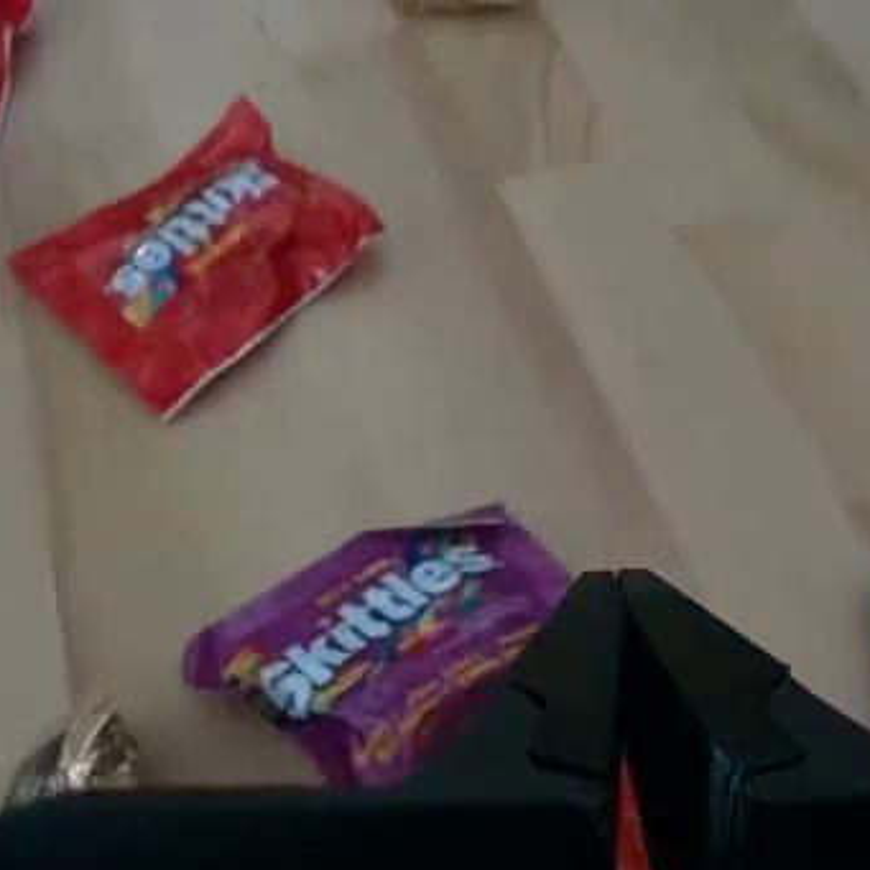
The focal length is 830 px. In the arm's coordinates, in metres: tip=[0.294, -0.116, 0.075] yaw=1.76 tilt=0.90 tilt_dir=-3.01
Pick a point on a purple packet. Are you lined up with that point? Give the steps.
Purple packet: at (386, 634)
Spot straight below the gripper: (553, 748)
Offset right in the image ≈ -0.036 m
Offset up in the image ≈ 0.018 m
Image right, in the arm's axes = (cos(yaw), sin(yaw)) = (cos(1.76), sin(1.76)) = (-0.188, 0.982)
Image up, in the arm's axes = (-sin(yaw), cos(yaw)) = (-0.982, -0.188)
Move = offset right × image right + offset up × image up = -0.036 × (-0.188, 0.982) + 0.018 × (-0.982, -0.188) = (-0.011, -0.039) m
Target = tip + move = (0.294, -0.116) + (-0.011, -0.039) = (0.283, -0.155) m
Distance to move = √((-0.011)² + (-0.039)²) = 0.041 m
Lined up (within 0.02 m)? 0.041 ≥ 0.02, so no
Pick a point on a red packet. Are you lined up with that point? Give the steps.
Red packet: at (197, 246)
Spot straight below the gripper: (553, 748)
Offset right in the image ≈ -0.096 m
Offset up in the image ≈ 0.123 m
Image right, in the arm's axes = (cos(yaw), sin(yaw)) = (cos(1.76), sin(1.76)) = (-0.188, 0.982)
Image up, in the arm's axes = (-sin(yaw), cos(yaw)) = (-0.982, -0.188)
Move = offset right × image right + offset up × image up = -0.096 × (-0.188, 0.982) + 0.123 × (-0.982, -0.188) = (-0.103, -0.117) m
Target = tip + move = (0.294, -0.116) + (-0.103, -0.117) = (0.191, -0.233) m
Distance to move = √((-0.103)² + (-0.117)²) = 0.156 m
Lined up (within 0.02 m)? 0.156 ≥ 0.02, so no
